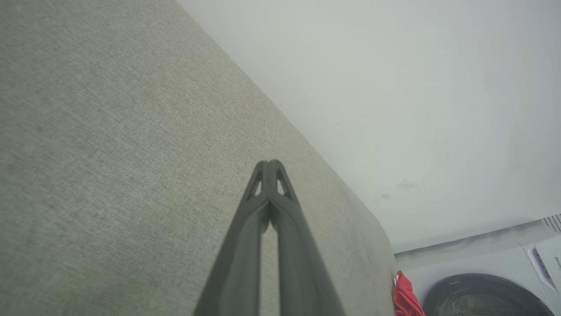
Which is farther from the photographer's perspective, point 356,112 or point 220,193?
point 356,112

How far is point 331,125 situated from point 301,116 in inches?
4.08

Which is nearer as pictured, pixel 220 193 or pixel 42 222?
pixel 42 222

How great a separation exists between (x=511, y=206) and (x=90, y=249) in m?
1.372

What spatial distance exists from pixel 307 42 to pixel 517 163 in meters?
0.882

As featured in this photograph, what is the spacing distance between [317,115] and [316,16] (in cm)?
27.1

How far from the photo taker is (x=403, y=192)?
871mm

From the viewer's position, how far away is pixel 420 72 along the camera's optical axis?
567 millimetres

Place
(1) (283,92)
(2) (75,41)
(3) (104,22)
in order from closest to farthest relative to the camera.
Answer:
(2) (75,41) → (3) (104,22) → (1) (283,92)

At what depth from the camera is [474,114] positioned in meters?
0.630

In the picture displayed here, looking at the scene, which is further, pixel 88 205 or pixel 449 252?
pixel 449 252

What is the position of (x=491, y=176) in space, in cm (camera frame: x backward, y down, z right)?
(-77.9, 9.6, 80.9)

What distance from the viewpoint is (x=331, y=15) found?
1.653 feet

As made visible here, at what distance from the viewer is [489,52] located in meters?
0.520

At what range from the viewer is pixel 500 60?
1.736 ft

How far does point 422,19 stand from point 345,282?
1.940ft

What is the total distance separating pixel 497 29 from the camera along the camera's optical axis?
48.6cm

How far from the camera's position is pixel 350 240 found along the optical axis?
0.418m

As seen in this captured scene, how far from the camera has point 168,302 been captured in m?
0.153

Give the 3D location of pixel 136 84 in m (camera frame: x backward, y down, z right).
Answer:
(-0.206, -0.066, -0.140)

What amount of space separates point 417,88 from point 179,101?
62.9cm

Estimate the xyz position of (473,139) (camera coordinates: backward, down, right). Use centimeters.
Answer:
(-68.6, -3.7, 64.5)

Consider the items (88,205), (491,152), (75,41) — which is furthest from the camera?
(491,152)
